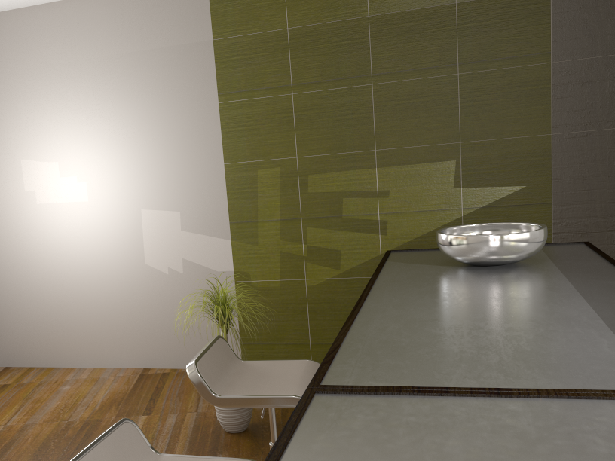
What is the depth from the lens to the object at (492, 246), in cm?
202.5
